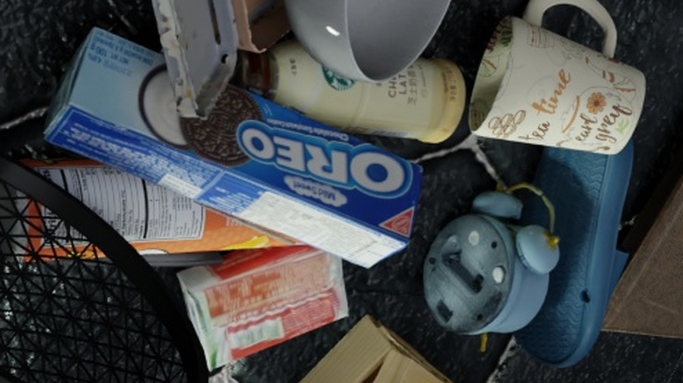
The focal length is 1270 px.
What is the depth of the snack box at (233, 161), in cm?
76.4
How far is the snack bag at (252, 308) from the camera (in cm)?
89.6
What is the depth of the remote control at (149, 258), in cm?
82.8
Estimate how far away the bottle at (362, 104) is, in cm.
81.3
